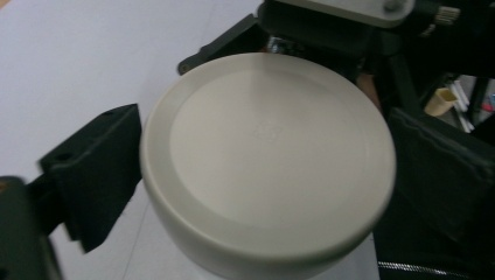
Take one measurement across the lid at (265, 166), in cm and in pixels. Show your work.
True size ~ 7.2 cm
Opposite edges: (141, 166), (395, 166)
Size in the image = 395 - 141 = 254 px
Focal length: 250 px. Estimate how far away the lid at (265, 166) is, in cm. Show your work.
Depth = focal length * true size / size in the image = 250 * 7.2 / 254 = 7.1 cm
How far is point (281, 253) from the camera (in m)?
0.06
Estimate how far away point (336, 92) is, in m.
0.09
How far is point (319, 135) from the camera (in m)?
0.08
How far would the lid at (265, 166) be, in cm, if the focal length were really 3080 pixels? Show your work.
Depth = focal length * true size / size in the image = 3080 * 7.2 / 254 = 87.3 cm
